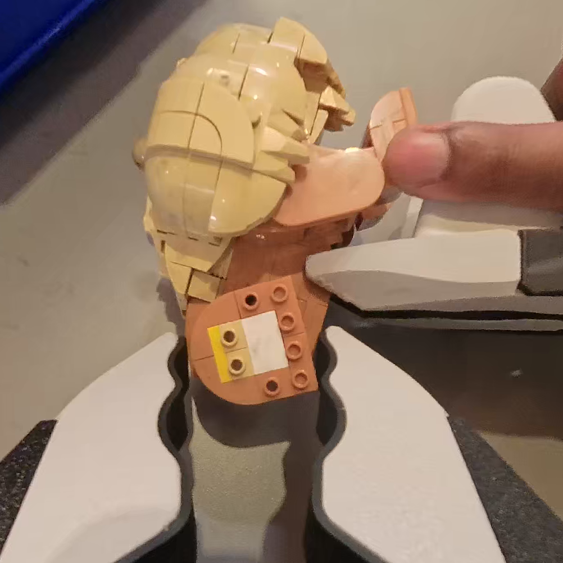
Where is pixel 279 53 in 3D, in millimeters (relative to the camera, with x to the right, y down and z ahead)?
(-1, -53, 122)

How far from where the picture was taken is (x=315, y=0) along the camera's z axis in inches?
9.91

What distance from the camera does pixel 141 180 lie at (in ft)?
0.651

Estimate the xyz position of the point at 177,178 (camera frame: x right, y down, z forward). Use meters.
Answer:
(-0.025, -0.023, 0.114)

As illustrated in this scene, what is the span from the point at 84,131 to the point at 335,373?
0.162m

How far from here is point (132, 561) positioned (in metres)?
0.058

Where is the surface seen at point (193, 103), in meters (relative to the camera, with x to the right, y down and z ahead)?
(-0.021, -0.039, 0.113)

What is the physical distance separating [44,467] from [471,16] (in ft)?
0.923

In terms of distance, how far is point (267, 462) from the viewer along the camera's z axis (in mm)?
157

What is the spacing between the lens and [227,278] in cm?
13.2

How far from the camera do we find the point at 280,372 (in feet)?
0.416

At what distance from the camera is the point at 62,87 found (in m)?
0.211

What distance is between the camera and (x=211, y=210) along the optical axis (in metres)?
0.114

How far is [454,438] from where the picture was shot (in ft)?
0.279
